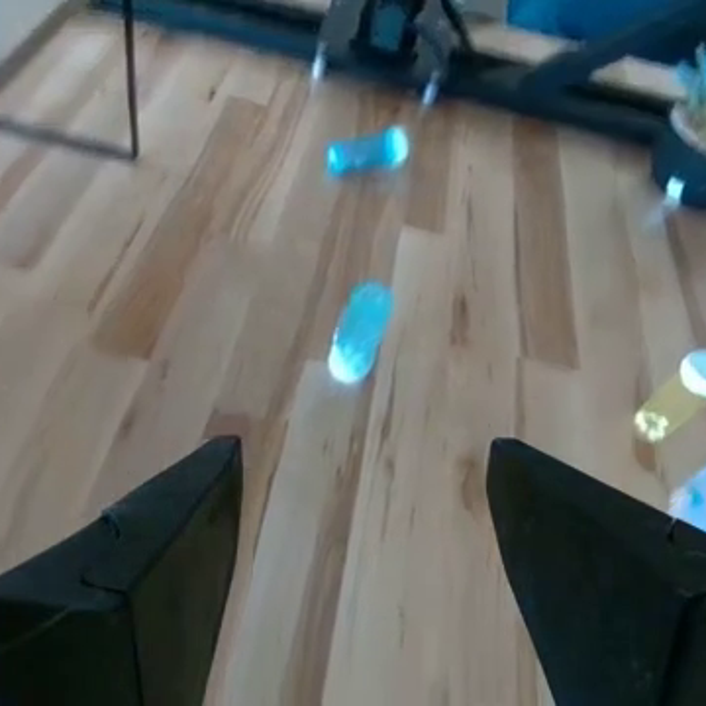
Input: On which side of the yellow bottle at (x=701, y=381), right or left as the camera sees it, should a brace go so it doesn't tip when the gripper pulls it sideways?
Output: Left.
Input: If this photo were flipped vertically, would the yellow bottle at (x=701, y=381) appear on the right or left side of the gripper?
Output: Right.
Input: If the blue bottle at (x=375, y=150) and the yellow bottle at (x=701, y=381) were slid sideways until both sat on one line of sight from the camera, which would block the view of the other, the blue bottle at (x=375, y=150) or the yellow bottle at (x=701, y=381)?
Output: The yellow bottle.
